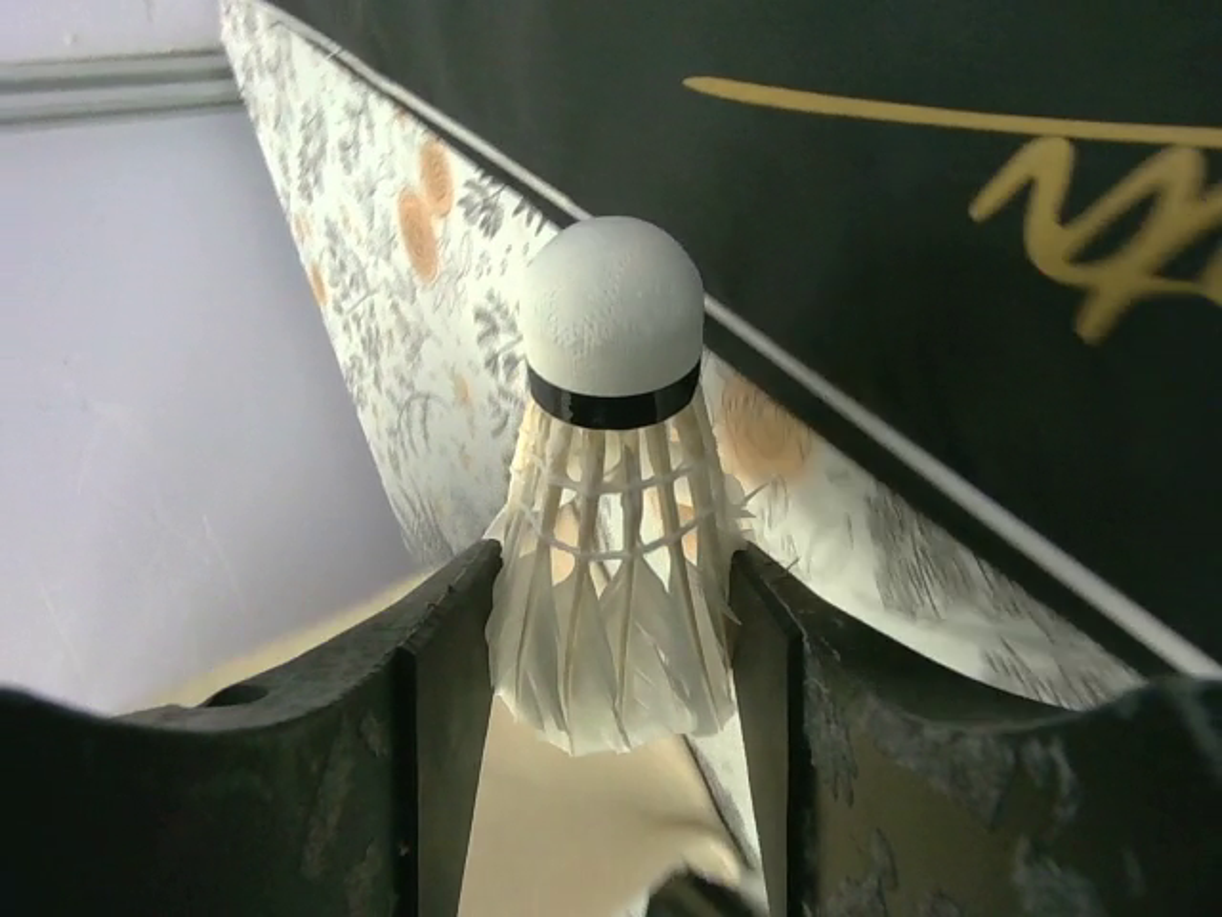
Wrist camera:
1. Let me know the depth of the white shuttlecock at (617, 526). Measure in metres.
Roughly 0.125 metres
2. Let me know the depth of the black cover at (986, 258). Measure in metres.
Roughly 0.098 metres
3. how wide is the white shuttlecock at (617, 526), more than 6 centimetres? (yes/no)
No
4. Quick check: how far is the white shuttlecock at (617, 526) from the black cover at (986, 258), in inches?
Roughly 2.6 inches
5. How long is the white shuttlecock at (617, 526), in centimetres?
Roughly 8.9 centimetres
